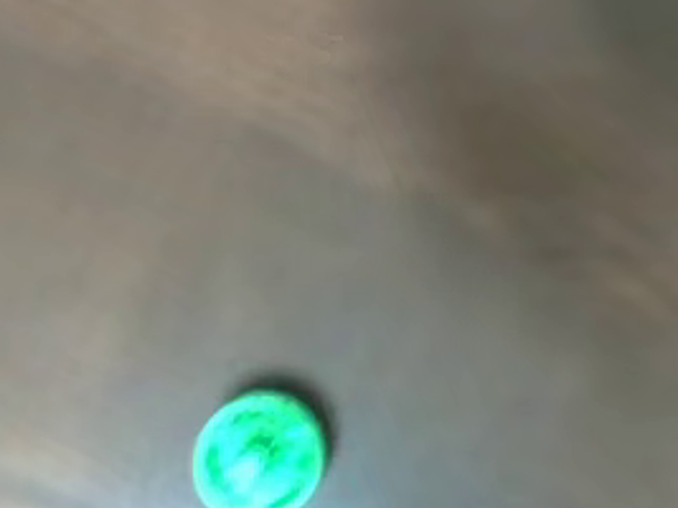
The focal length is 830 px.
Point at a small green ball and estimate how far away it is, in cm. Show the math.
Position in the image: (260, 458)
Opposite edges: (214, 412), (306, 504)
Size in pixels = √((306 − 214)² + (504 − 412)²) = 130 px
True size ≈ 5.4 cm
Distance from the camera = focal length × true size ÷ size in pixels = 830 × 5.4 ÷ 130 = 34.5 cm
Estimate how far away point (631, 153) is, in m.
0.368
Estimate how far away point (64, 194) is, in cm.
37.6
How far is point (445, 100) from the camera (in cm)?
37.3
